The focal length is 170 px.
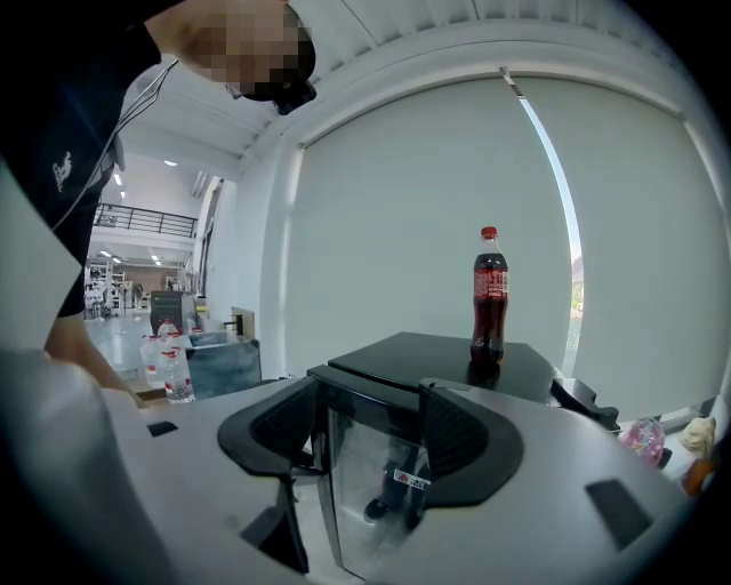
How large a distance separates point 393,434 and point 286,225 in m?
1.50

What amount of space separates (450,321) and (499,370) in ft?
1.56

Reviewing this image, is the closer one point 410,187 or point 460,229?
point 460,229

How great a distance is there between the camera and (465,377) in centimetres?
21.5

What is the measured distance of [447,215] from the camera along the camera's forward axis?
2.238 feet

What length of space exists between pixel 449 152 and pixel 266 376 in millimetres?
1856

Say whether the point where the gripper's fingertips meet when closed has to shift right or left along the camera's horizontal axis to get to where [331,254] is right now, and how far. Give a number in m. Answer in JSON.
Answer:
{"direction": "left", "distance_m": 0.204}

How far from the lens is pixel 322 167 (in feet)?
3.67

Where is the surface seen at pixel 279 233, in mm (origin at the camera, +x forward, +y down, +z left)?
(1235, -496, 685)

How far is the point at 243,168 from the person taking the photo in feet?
5.28

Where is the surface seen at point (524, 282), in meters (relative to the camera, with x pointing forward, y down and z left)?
(0.525, -0.052, -0.611)

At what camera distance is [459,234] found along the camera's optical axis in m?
0.66

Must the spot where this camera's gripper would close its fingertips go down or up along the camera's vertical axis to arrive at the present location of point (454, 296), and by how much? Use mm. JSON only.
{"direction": "up", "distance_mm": 52}

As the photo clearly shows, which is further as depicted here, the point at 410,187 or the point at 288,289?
the point at 288,289

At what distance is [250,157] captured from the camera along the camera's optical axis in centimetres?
145.8

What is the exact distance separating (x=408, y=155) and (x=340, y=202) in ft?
1.59

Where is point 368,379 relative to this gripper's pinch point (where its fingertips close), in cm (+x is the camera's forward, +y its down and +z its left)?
(12.5, 6.6, -1.0)

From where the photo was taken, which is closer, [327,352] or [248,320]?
[327,352]

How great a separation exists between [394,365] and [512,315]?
594 mm

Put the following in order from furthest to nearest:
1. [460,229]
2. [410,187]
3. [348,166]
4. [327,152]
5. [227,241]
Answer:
[227,241], [327,152], [348,166], [410,187], [460,229]

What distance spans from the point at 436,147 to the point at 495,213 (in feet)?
1.52

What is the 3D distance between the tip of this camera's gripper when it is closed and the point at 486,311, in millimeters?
250

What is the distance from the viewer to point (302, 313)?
1184 millimetres

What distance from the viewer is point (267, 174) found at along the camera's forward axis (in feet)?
3.99

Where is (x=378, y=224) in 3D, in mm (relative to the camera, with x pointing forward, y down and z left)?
(865, -378, -66)

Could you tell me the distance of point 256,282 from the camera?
1.17m

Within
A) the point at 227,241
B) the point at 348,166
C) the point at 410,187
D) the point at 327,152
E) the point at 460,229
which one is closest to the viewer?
the point at 460,229
